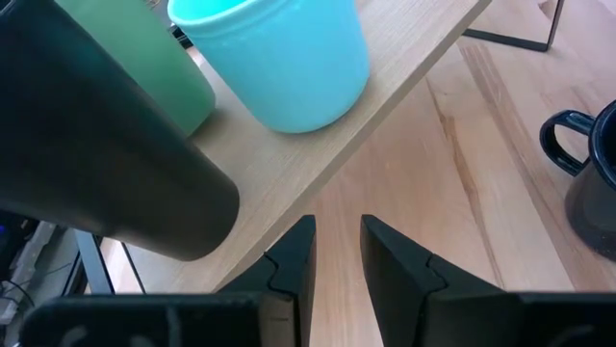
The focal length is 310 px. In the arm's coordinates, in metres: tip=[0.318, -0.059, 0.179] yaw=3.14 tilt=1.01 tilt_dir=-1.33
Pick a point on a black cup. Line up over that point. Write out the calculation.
Black cup: pixel (591, 196)
Where the gripper would land: (405, 324)
Error right in the image ≈ 0.134 m
Error up in the image ≈ 0.056 m
Image right, in the arm's axes = (cos(yaw), sin(yaw)) = (cos(3.14), sin(3.14)) = (-1.000, 0.002)
Image up, in the arm's axes = (-sin(yaw), cos(yaw)) = (-0.002, -1.000)
Move = error right * image right + error up * image up = 0.134 * (-1.000, 0.002) + 0.056 * (-0.002, -1.000) = (-0.134, -0.056) m
New position = tip + move = (0.318, -0.059) + (-0.134, -0.056) = (0.184, -0.115) m
Distance to move = sqrt((-0.134)^2 + (-0.056)^2) = 0.145 m
Lined up before moving (within 0.02 m)? 0.145 >= 0.02, so no
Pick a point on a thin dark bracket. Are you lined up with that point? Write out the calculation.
Thin dark bracket: pixel (512, 41)
Where the gripper would land: (405, 324)
Error right in the image ≈ 0.171 m
Error up in the image ≈ 0.280 m
Image right, in the arm's axes = (cos(yaw), sin(yaw)) = (cos(3.14), sin(3.14)) = (-1.000, 0.002)
Image up, in the arm's axes = (-sin(yaw), cos(yaw)) = (-0.002, -1.000)
Move = error right * image right + error up * image up = 0.171 * (-1.000, 0.002) + 0.280 * (-0.002, -1.000) = (-0.172, -0.280) m
New position = tip + move = (0.318, -0.059) + (-0.172, -0.280) = (0.146, -0.339) m
Distance to move = sqrt((-0.172)^2 + (-0.280)^2) = 0.329 m
Lined up (within 0.02 m)? 0.329 >= 0.02, so no
